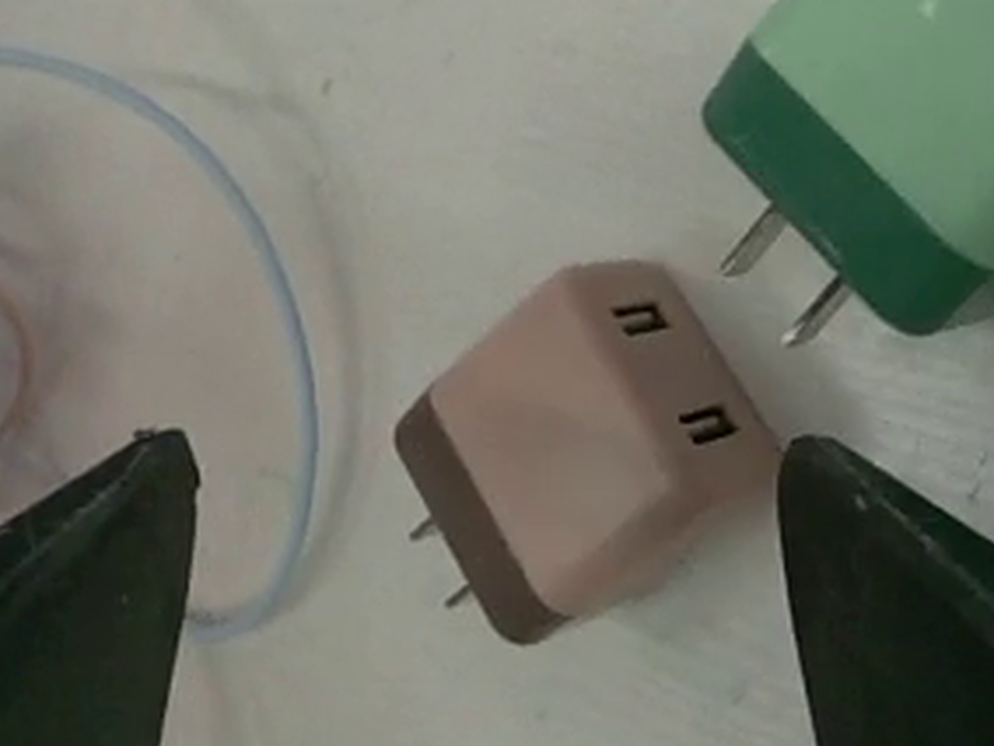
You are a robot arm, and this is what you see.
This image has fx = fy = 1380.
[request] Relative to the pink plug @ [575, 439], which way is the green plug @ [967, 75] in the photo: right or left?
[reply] Right.
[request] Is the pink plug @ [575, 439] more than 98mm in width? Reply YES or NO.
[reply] NO.
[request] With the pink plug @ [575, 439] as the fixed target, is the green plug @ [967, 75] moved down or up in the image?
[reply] Down.
